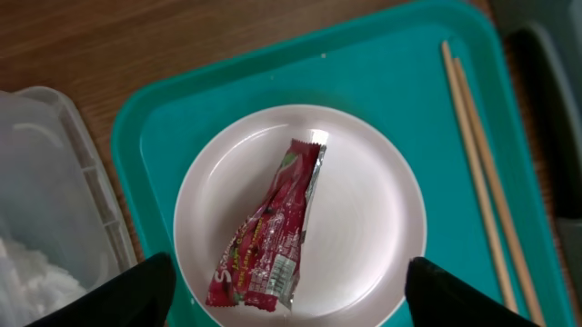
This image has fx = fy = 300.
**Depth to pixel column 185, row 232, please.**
22.3 cm

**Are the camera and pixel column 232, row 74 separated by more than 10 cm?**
Yes

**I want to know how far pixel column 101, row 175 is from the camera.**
23.3 cm

